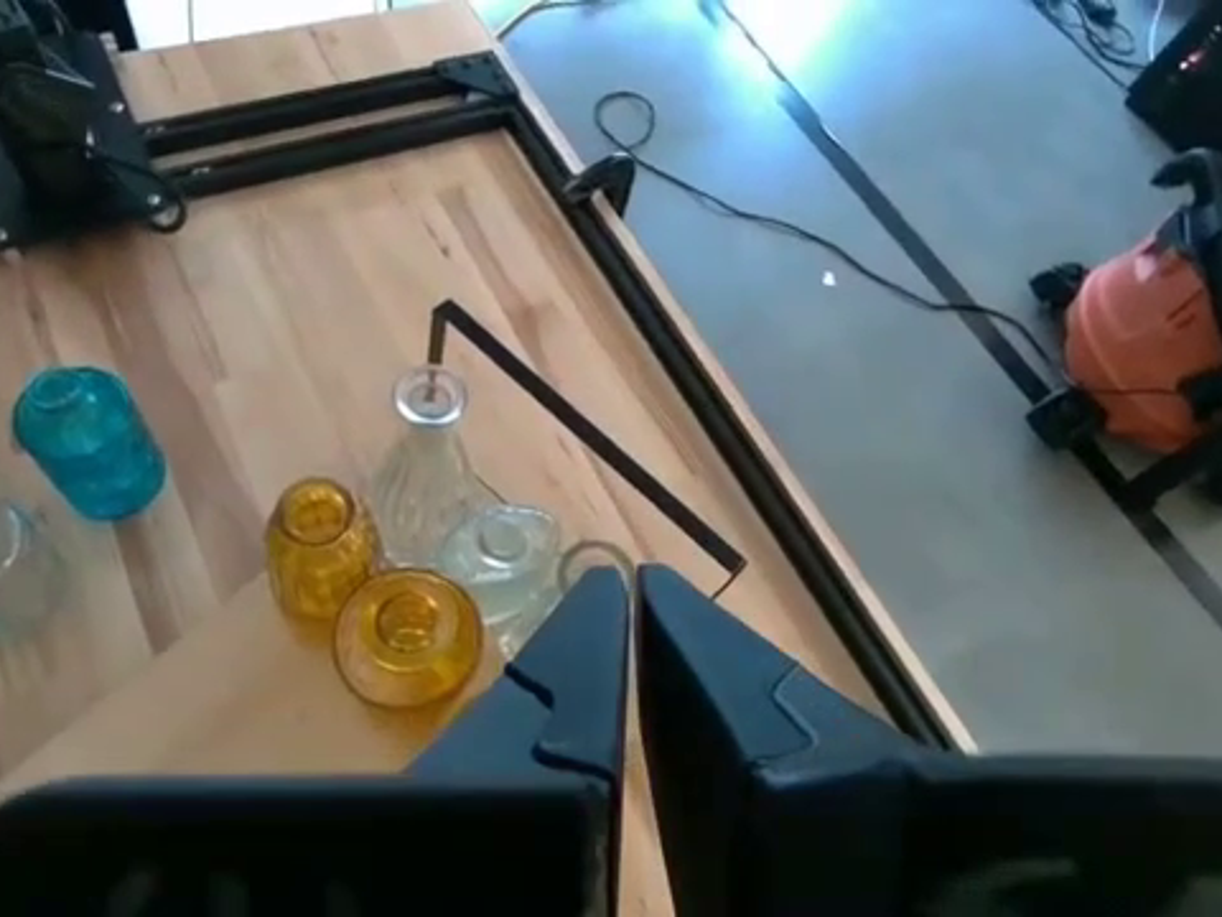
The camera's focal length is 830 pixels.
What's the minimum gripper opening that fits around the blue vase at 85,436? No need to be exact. It measures about 60 mm.
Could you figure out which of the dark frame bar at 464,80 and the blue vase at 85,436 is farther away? The dark frame bar is further away.
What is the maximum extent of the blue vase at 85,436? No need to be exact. around 100 mm
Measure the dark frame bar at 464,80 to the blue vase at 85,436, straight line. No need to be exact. Roughly 479 mm in a straight line.
